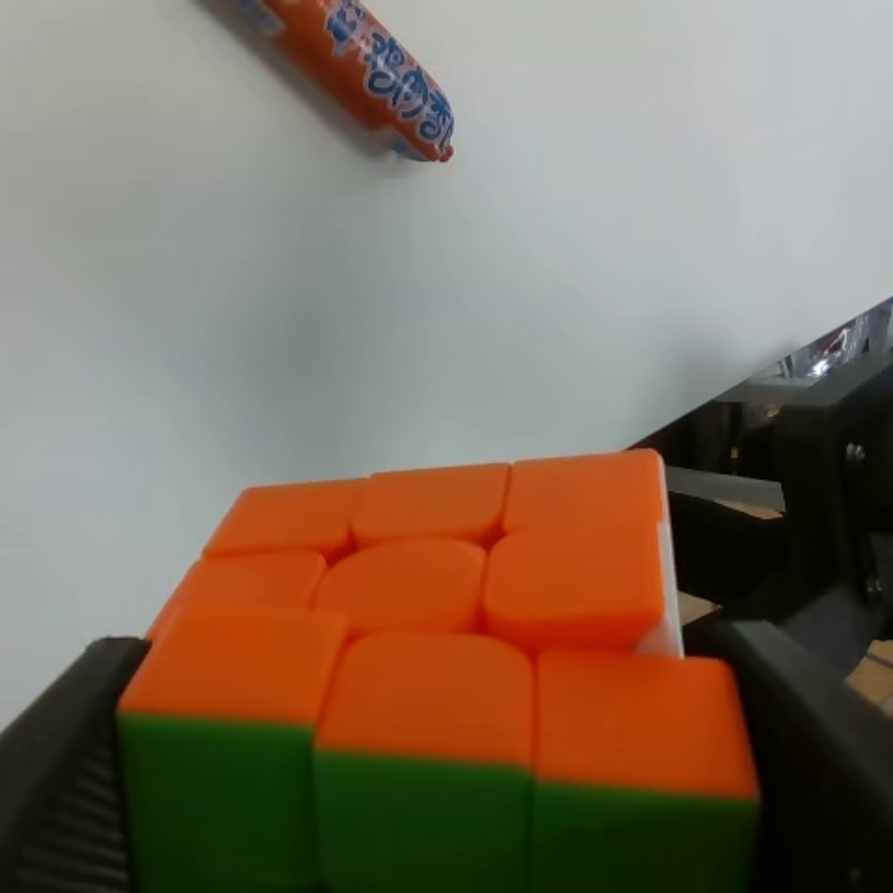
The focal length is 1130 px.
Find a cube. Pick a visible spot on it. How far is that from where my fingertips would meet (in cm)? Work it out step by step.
Where the fingertips would meet: at (431, 712), depth ≈ 12.0 cm
Cube: at (428, 596), depth ≈ 11.1 cm
Ahead = object depth - fingertip depth = 11.1 - 12.0 = -0.9 cm
Right of the fingertips ≈ 0.0 cm
Down from the fingertips ≈ -1.3 cm
Straight-line distance = sqrt(ahead^2 + right^2 + down^2) = sqrt((-0.9)^2 + 0.0^2 + (-1.3)^2) = 1.6 cm
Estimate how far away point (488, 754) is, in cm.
9.0
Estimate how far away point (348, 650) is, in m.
0.10
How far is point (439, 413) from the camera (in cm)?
46.2
